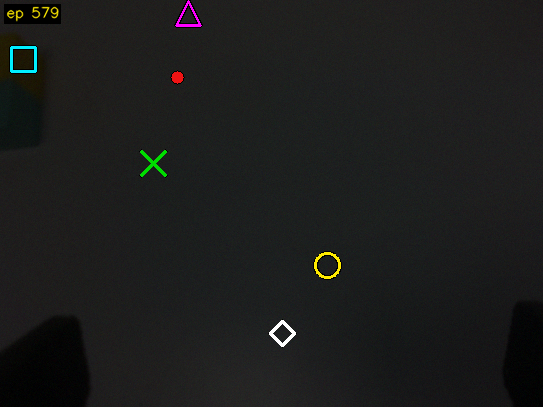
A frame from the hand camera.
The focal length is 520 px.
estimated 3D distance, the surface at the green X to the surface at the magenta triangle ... 13.0 centimeters
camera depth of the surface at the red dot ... 40.7 centimeters
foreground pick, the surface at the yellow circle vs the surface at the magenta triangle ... the surface at the yellow circle
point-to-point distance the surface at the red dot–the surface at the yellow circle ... 18.8 centimeters
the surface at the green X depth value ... 39.0 centimeters
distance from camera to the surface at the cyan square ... 39.8 centimeters
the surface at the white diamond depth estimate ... 34.3 centimeters
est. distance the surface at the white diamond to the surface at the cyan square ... 28.3 centimeters
